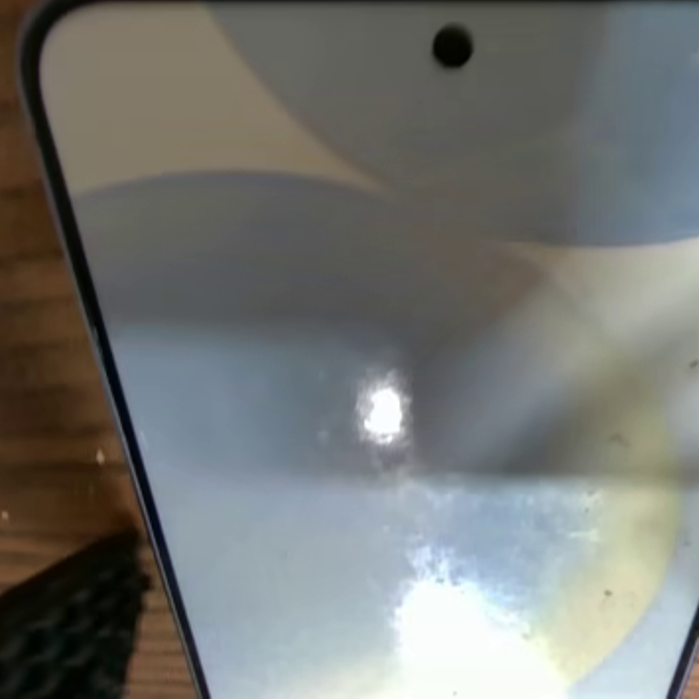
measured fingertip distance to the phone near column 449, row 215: 2 inches
